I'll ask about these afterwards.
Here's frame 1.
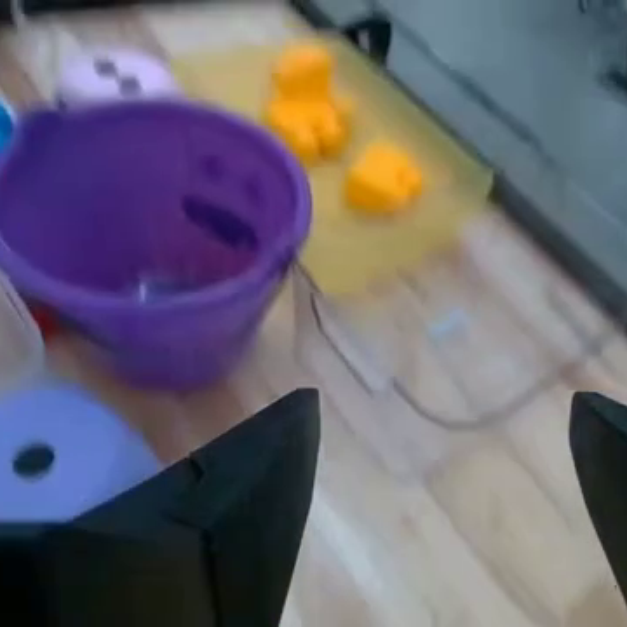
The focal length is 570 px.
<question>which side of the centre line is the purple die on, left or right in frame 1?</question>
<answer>Left.</answer>
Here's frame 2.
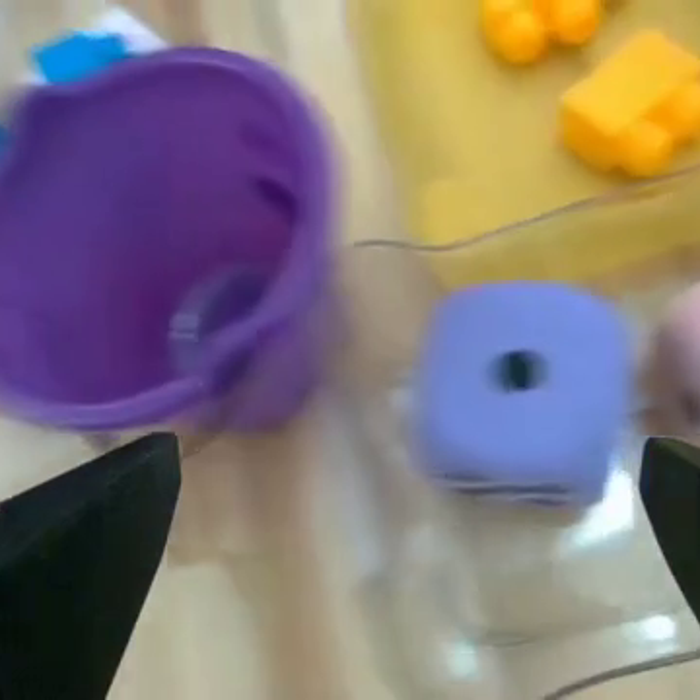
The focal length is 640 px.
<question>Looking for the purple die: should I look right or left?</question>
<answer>Right.</answer>
